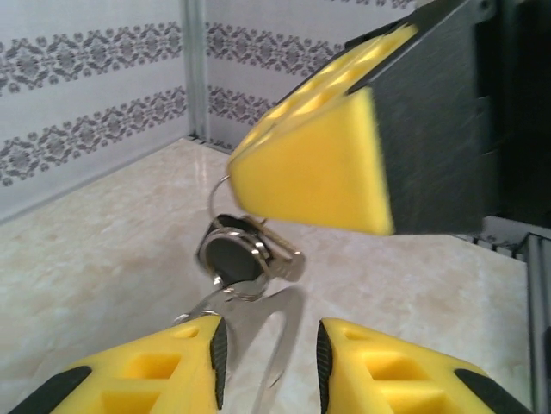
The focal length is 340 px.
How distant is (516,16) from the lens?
0.088 metres

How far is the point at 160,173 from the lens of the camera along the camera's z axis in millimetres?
660

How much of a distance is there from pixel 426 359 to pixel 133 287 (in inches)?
16.74

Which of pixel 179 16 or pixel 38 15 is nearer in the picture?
pixel 38 15

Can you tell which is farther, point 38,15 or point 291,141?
point 38,15

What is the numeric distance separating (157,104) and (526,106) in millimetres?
747

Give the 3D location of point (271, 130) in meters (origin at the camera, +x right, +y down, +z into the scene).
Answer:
(0.001, -0.021, 0.090)

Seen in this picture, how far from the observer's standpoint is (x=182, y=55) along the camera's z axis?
748 mm

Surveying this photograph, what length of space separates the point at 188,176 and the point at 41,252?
0.277 metres

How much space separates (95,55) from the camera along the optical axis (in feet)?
1.916

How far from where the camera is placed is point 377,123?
0.240 feet

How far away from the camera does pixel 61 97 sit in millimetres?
559

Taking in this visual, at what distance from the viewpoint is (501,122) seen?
95 mm

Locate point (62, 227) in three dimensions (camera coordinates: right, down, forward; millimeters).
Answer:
(-318, 27, 516)

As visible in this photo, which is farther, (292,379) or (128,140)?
(128,140)

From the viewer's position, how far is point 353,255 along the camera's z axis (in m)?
0.507

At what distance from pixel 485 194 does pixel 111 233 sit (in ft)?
1.696
